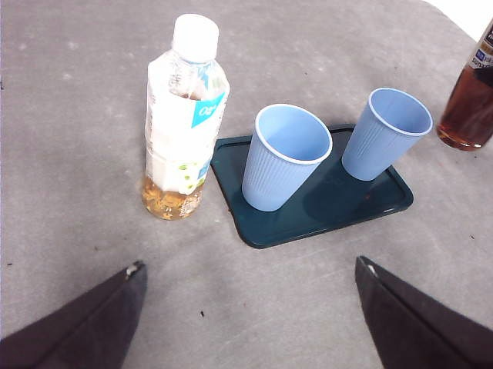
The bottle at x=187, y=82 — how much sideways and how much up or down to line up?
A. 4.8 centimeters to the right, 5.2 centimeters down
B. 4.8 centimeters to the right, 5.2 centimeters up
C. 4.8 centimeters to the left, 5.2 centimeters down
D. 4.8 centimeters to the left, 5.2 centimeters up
D. 4.8 centimeters to the left, 5.2 centimeters up

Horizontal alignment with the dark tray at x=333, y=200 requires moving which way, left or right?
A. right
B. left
A. right

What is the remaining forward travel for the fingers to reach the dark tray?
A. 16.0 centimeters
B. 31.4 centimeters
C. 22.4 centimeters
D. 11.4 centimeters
B. 31.4 centimeters

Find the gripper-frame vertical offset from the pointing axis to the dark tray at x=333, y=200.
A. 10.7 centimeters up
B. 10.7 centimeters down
B. 10.7 centimeters down

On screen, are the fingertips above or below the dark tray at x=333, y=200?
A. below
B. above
A. below

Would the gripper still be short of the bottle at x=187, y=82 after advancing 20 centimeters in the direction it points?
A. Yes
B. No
B. No

